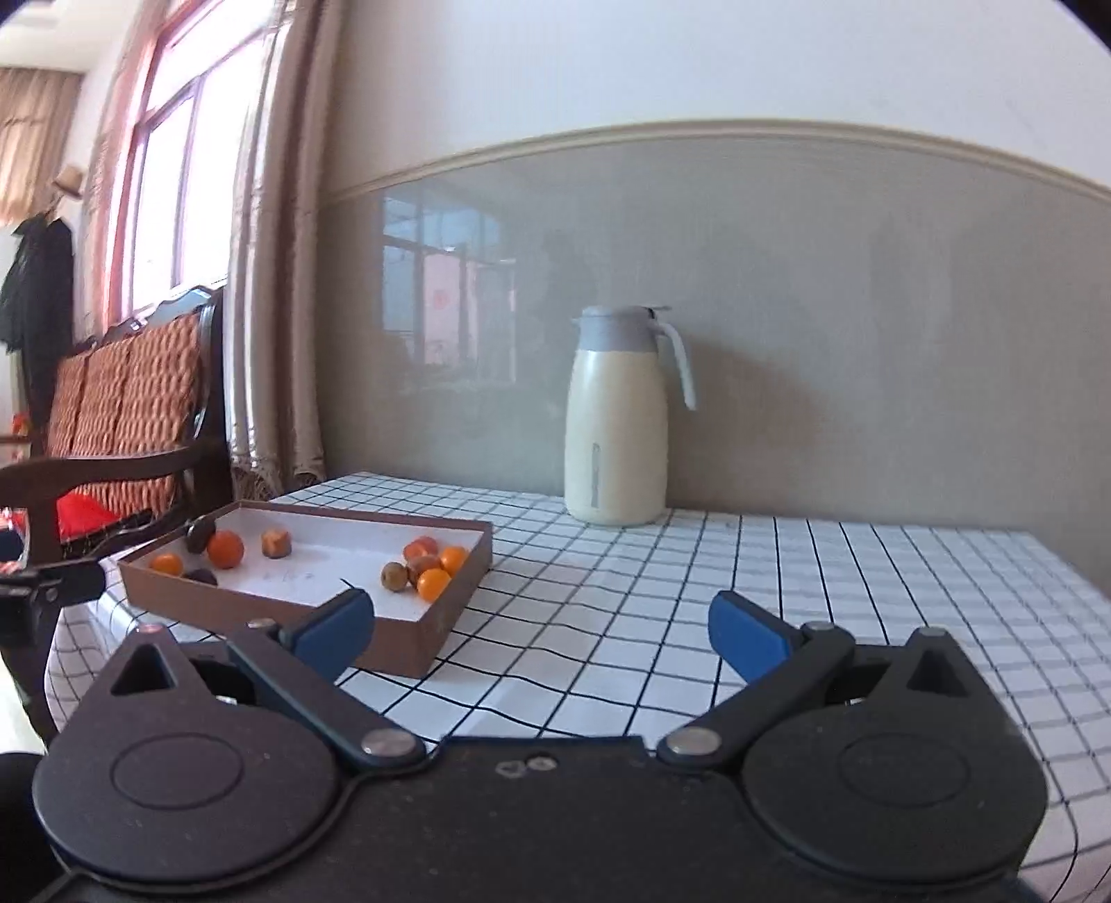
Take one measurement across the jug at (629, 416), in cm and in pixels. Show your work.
Physical size ~ 27.7 cm
Opposite edges: (618, 527), (641, 305)
Size in pixels = sqrt((641 - 618)**2 + (527 - 305)**2) = 223 px
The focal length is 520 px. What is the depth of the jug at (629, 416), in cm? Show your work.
Depth = focal length * physical size / size in pixels = 520 * 27.7 / 223 = 64.6 cm
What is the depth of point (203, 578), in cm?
40.5
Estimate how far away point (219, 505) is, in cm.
94.6
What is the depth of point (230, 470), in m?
0.95
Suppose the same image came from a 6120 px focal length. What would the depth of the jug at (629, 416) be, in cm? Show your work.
Depth = focal length * physical size / size in pixels = 6120 * 27.7 / 223 = 760.2 cm
